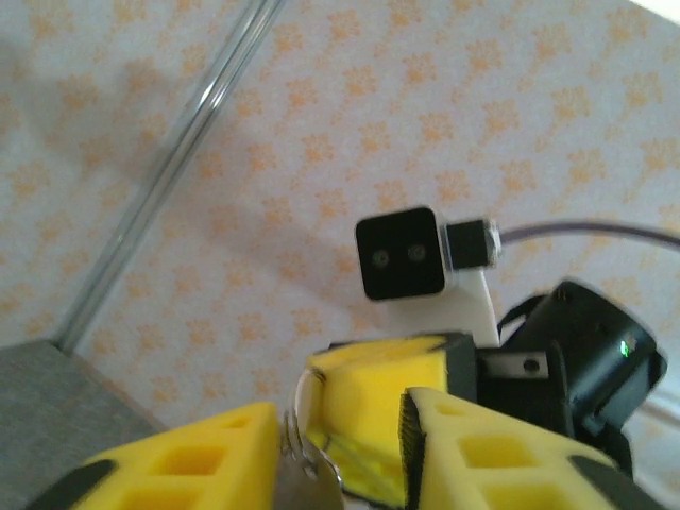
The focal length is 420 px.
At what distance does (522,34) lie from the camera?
2.013 feet

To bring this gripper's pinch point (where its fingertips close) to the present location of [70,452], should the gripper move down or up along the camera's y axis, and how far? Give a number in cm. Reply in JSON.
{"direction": "down", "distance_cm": 22.5}

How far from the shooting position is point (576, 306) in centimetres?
22.4

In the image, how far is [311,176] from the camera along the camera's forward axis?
67.6 centimetres

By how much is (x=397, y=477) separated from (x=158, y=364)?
27.82 inches

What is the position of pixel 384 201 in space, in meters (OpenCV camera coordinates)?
(0.077, -0.086, 0.657)

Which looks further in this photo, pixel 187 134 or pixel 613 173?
pixel 187 134

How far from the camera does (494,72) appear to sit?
622mm

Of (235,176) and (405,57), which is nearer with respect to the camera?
(405,57)

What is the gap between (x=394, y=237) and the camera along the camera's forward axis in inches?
7.80

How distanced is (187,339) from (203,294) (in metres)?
0.084

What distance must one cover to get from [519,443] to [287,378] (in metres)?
0.650

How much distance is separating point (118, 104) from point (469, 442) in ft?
2.055

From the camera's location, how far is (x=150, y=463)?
6.9cm

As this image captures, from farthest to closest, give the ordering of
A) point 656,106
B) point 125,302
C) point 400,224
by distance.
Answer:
point 125,302
point 656,106
point 400,224

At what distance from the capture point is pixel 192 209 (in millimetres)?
713

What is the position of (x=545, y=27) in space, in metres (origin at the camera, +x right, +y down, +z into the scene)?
(0.309, -0.336, 0.607)

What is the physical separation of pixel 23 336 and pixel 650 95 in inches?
40.03

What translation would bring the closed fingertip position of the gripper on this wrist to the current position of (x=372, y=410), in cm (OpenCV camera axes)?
(0.9, 0.6, 1.7)

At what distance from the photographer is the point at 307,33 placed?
674 mm

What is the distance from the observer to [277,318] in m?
0.689

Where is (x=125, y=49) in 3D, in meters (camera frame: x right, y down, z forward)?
(-0.261, -0.258, 0.518)

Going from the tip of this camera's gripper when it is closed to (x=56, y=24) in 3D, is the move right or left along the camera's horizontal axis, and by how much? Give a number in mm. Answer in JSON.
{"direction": "left", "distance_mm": 292}

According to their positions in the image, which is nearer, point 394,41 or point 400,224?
point 400,224

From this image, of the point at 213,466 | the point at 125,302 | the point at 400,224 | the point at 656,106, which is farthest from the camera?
the point at 125,302

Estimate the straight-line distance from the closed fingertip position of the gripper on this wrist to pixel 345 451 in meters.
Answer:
0.027

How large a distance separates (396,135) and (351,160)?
0.081 m
